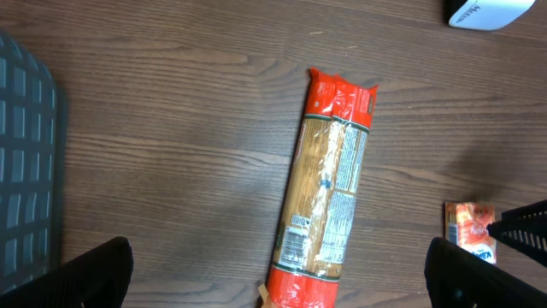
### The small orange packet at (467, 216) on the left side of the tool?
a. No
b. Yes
a

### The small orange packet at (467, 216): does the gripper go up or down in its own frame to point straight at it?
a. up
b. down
b

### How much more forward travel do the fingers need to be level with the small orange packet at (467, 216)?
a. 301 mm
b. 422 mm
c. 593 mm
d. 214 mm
d

